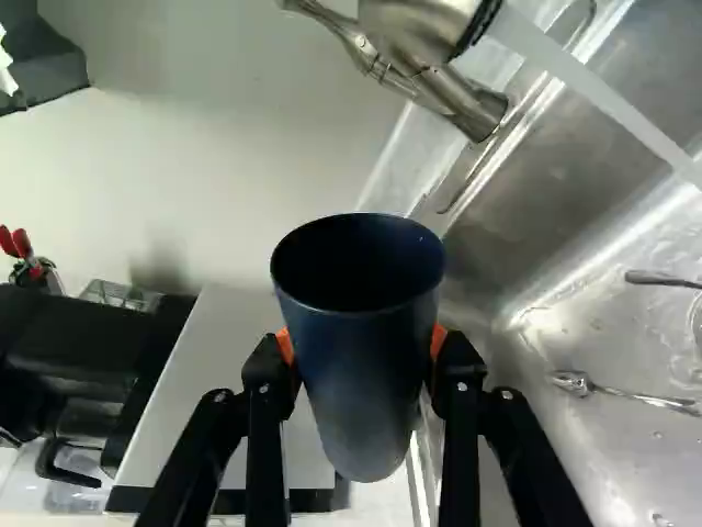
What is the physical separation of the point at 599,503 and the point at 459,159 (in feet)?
1.480

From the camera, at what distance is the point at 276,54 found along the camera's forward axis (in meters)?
0.351

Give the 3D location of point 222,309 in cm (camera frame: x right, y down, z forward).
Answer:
(-27.6, 7.2, 52.0)

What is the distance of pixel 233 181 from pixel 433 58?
17.75 inches

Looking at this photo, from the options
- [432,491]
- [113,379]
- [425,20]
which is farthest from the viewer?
[113,379]

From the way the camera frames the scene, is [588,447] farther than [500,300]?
No

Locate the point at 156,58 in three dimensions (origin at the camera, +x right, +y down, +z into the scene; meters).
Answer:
(-0.277, -0.290, 0.345)

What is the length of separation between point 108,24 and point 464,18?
47.7cm

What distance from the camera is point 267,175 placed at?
0.469 metres

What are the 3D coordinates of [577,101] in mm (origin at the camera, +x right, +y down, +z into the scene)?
(225, -178, 265)

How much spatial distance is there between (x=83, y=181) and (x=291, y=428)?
569mm

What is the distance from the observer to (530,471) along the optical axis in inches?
3.49

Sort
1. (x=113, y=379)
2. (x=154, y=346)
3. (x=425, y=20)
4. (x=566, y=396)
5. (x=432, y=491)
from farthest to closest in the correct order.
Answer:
(x=154, y=346)
(x=113, y=379)
(x=566, y=396)
(x=432, y=491)
(x=425, y=20)

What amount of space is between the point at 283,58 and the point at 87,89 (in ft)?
0.953

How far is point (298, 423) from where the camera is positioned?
444mm

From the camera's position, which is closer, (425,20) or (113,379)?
(425,20)

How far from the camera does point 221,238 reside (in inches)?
22.10

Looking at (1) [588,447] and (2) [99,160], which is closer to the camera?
(1) [588,447]

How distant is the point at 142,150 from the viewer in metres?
0.428

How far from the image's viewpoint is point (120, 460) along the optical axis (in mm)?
355

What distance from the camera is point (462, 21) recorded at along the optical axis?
9.6 centimetres

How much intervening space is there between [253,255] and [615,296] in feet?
2.087

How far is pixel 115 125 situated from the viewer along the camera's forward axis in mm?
398
